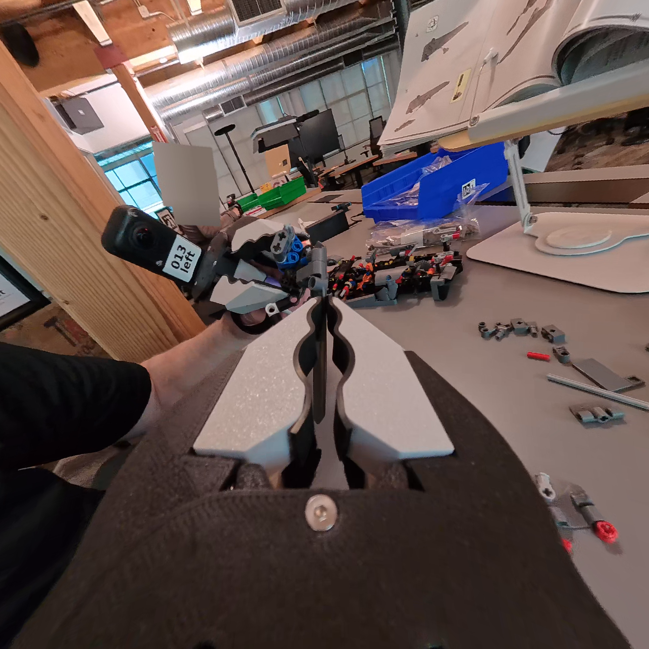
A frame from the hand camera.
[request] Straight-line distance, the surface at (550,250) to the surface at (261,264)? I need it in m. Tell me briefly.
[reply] I get 0.367 m.
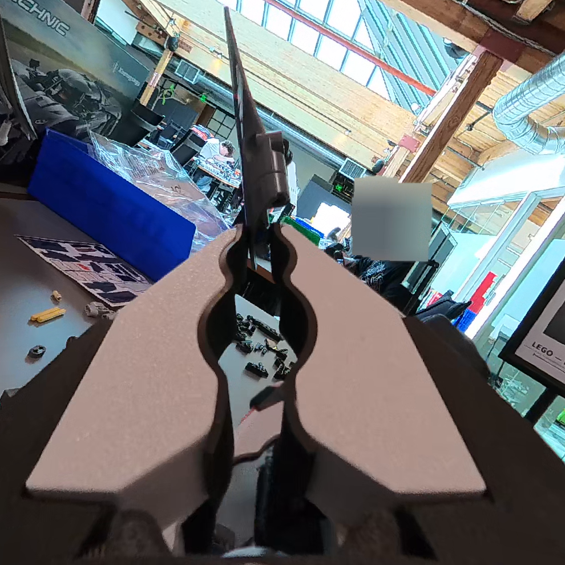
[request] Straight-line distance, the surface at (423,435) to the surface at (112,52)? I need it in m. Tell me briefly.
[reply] I get 0.777 m.
